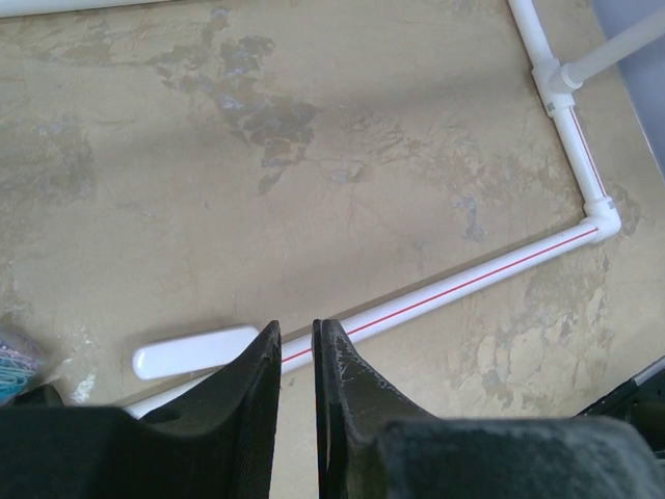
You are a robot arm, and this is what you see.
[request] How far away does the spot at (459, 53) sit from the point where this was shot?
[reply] around 22.1 inches
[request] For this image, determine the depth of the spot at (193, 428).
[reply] around 2.5 inches
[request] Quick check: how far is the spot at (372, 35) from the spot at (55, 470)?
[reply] around 22.1 inches
